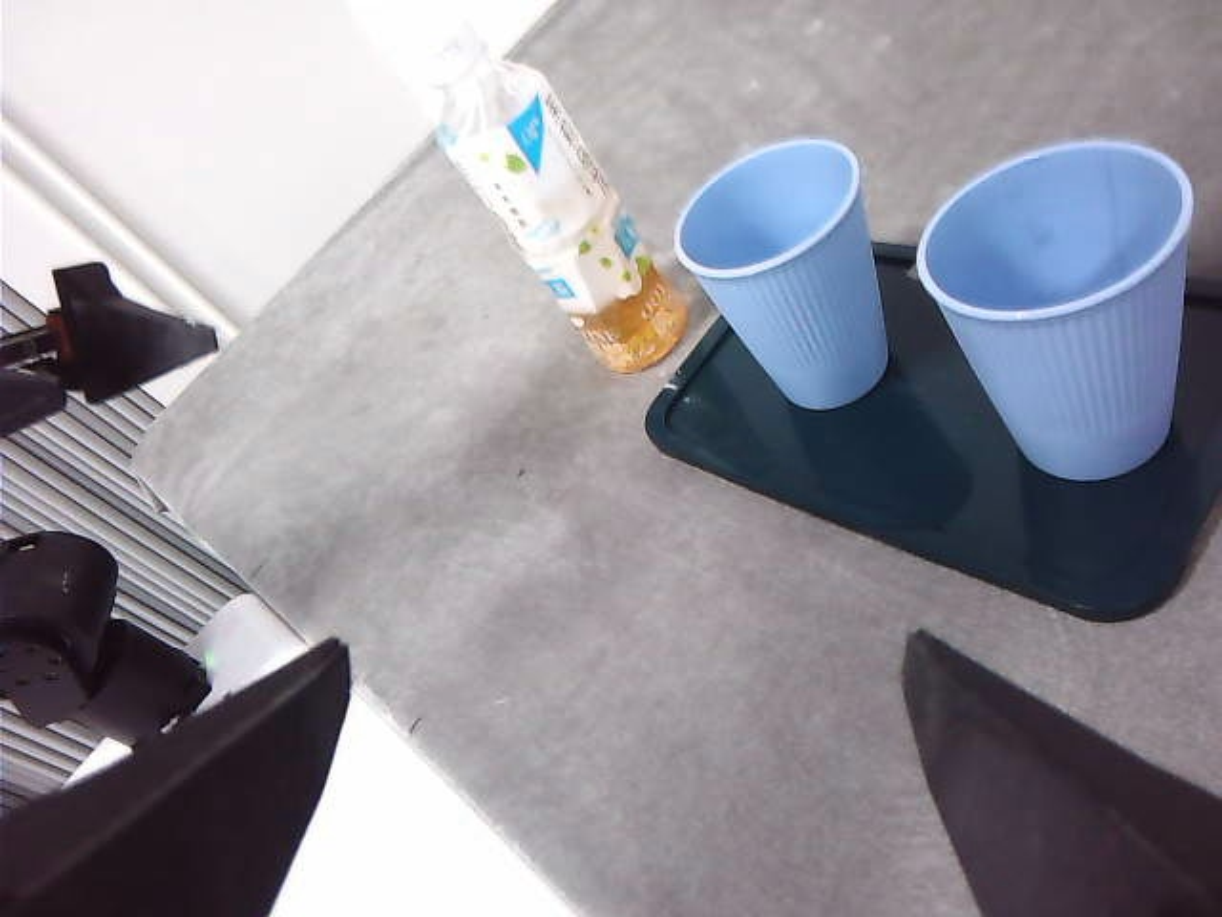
the bottle width, estimated: 5.7 cm
the bottle overall length: 20.6 cm
